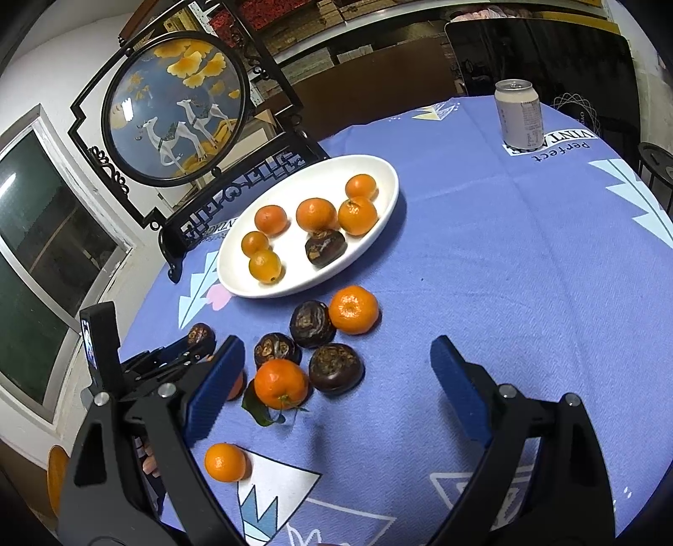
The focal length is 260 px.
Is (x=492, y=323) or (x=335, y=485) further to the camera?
(x=492, y=323)

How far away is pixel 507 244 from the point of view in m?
0.19

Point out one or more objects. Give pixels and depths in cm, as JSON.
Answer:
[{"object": "black-framed round deer screen", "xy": [177, 114], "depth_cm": 33.6}, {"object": "plate", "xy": [379, 168], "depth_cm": 31.0}, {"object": "drink can", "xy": [518, 114], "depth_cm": 21.6}]

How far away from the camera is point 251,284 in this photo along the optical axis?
29.5cm

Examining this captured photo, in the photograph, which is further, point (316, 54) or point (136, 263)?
point (136, 263)

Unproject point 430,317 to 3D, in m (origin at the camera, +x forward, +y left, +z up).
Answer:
(0.185, -0.071, -0.039)

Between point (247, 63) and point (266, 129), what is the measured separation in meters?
0.81

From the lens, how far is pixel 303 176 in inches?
15.70

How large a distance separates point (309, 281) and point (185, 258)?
409 millimetres

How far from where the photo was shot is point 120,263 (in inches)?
40.81

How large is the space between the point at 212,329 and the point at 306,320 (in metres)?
0.16

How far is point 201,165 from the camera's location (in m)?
0.41

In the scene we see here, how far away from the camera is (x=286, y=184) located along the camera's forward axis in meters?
0.41

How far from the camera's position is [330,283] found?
255mm

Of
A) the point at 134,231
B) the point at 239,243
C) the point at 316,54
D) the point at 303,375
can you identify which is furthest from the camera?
the point at 134,231

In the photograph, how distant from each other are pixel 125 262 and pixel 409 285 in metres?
1.45

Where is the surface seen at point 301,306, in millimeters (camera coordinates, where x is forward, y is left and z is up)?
(223, 31, -35)

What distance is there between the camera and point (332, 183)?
37.2 centimetres
